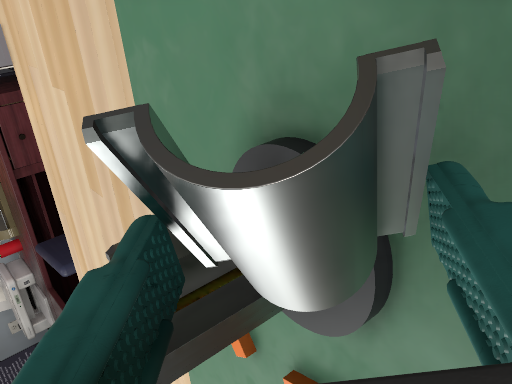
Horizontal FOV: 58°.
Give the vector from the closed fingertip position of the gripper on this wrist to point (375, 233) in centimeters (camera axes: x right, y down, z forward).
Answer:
(2.8, 0.3, 0.5)

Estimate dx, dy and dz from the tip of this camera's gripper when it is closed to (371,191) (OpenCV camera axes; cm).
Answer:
(1.8, -1.2, -2.8)

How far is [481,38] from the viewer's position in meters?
0.158

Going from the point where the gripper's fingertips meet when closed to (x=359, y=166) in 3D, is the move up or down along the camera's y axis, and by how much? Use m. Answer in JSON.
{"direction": "up", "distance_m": 0.017}

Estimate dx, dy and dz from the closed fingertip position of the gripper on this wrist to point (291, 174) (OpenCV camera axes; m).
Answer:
(-0.006, -0.015, -0.063)

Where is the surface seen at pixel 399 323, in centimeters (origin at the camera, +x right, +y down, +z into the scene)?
(7.3, 6.7, 23.6)

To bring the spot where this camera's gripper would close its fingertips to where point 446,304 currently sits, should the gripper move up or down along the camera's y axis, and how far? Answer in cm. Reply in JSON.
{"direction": "down", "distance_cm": 3.9}

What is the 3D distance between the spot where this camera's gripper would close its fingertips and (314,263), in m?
0.023

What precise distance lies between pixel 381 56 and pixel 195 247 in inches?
3.98

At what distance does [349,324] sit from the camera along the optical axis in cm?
24.6

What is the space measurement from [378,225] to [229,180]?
96 mm

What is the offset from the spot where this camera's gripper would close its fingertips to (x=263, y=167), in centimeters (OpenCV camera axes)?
(-0.9, -2.5, 10.5)

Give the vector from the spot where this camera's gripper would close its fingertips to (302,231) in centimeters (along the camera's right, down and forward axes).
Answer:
(-0.2, -0.2, -4.1)

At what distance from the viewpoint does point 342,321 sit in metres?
0.249

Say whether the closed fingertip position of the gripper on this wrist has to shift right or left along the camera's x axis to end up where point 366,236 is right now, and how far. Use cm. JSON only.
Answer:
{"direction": "right", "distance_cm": 2.1}

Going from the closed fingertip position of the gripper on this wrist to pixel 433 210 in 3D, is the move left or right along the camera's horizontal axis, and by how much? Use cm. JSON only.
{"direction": "right", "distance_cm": 3.9}

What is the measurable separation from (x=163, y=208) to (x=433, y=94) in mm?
84

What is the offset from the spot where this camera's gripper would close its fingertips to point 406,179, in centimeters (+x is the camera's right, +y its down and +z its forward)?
(3.4, -1.5, -0.9)

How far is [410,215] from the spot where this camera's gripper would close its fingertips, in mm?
42

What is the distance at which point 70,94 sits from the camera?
54.8 cm
